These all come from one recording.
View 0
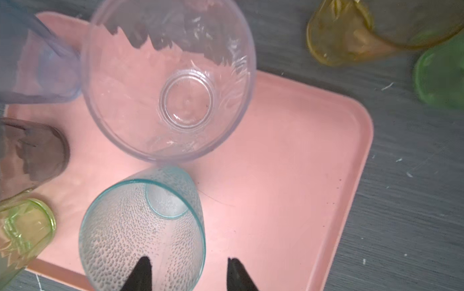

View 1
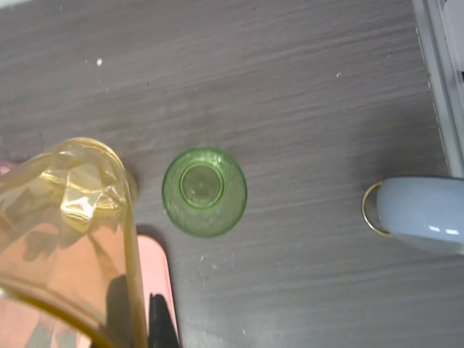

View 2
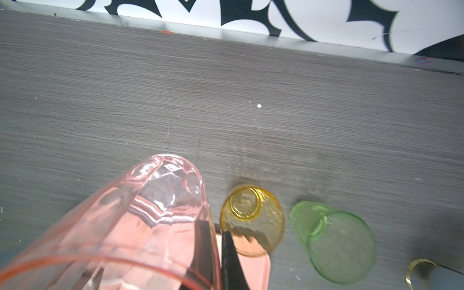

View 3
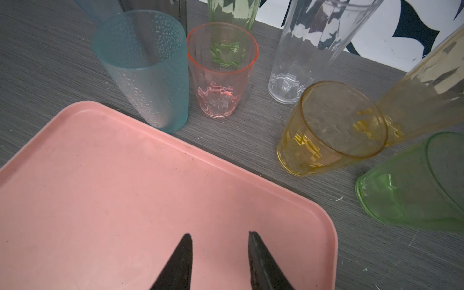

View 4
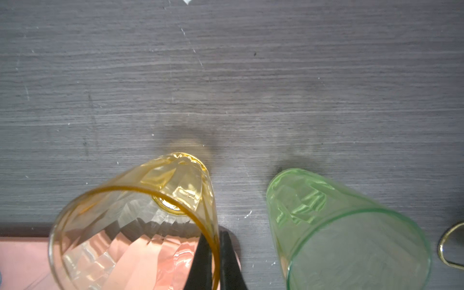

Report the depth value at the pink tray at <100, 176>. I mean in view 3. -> Roughly 20.2 cm
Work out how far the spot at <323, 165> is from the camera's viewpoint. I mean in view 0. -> Roughly 26.0 cm
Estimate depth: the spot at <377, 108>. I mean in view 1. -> Roughly 40.2 cm
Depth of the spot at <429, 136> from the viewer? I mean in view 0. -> Roughly 27.3 cm
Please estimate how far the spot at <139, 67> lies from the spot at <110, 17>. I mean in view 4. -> Roughly 4.5 cm
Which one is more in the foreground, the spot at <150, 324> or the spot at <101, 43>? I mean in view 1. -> The spot at <150, 324>
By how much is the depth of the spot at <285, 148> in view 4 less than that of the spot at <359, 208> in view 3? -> 3.8 cm
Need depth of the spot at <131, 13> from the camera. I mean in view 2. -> Roughly 33.7 cm
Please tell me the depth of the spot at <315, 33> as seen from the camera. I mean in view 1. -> Roughly 39.0 cm
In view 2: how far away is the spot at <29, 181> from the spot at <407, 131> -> Roughly 71.8 cm
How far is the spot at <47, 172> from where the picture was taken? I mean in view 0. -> Roughly 19.3 cm
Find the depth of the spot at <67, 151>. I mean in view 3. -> Roughly 21.3 cm
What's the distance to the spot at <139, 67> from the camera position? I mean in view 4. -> Roughly 15.7 cm
